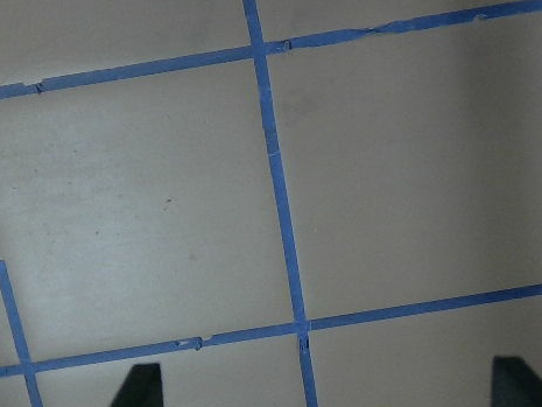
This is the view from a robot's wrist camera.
<question>From the camera, how far is point [67, 188]? Report lengths in cm. A rough figure will do. Say it as you would aloud.</question>
<answer>forty-six centimetres</answer>
<question>What's the range from the camera to point [227, 280]? Report lengths in cm. A rough figure will do. Say it as you would aloud.</question>
<answer>forty-seven centimetres</answer>
<question>What's the z-distance of point [448, 142] from the camera? Report lengths in cm. A rough figure will do. Say it as you would aloud.</question>
<answer>forty-four centimetres</answer>
<question>How far away does point [56, 381] sit from the point where this was shot? Report lengths in cm. A rough figure will do. Say it as you would aloud.</question>
<answer>fifty centimetres</answer>
<question>how far away is point [72, 299] from the camera in this shot
Report lengths in cm. A rough figure will do. Say it as you would aloud.</question>
<answer>forty-eight centimetres</answer>
<question>How far off is point [280, 81] from whoever took this picture? Report lengths in cm. A rough figure will do. Say it as you would aloud.</question>
<answer>forty-three centimetres</answer>
